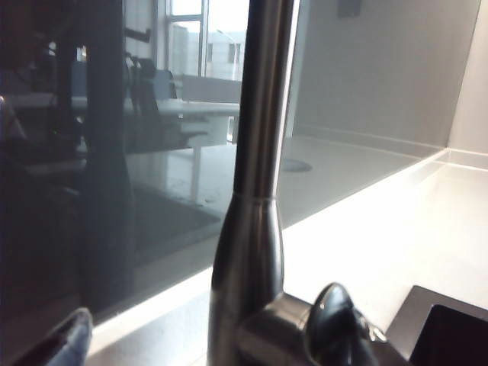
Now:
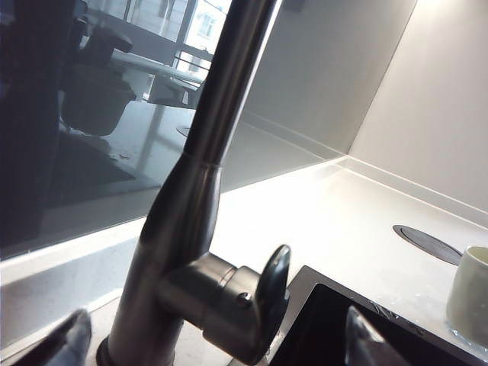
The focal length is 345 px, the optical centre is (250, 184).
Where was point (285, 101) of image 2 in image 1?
[354, 109]
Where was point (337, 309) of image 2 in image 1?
[467, 333]
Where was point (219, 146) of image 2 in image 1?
[268, 177]
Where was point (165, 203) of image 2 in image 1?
[226, 248]
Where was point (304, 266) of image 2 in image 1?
[414, 286]
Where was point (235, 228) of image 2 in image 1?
[328, 253]
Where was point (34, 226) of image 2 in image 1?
[121, 287]
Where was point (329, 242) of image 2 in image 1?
[442, 253]
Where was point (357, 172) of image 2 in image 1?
[465, 164]
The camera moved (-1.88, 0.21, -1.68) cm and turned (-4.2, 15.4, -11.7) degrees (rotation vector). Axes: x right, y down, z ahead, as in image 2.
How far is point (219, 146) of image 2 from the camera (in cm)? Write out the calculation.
In image 1: (268, 177)
Lens distortion: small
With the camera's turn undone = (268, 177) rotated by (4.2, -15.4, 11.7) degrees = (178, 145)
Disparity in x = 178 − 219 = -41 px
Pixels from centre = 178 − 250 = -72 px
Depth = (focal length × move right − pixels from centre × move ahead) / disparity = (345 × (-1.88) − (-72) × (-1.68)) / (-41) = (-648.6 − 120.96) / (-41) = -769.56 / (-41) = 18.8 cm
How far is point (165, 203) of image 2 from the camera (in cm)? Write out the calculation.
In image 1: (226, 248)
Lens distortion: small
With the camera's turn undone = (226, 248) rotated by (4.2, -15.4, 11.7) degrees = (119, 209)
Disparity in x = 119 − 165 = -46 px
Pixels from centre = 119 − 250 = -131 px
Depth = (focal length × move right − pixels from centre × move ahead) / disparity = (345 × (-1.88) − (-131) × (-1.68)) / (-46) = (-648.6 − 220.08) / (-46) = -868.68 / (-46) = 18.9 cm
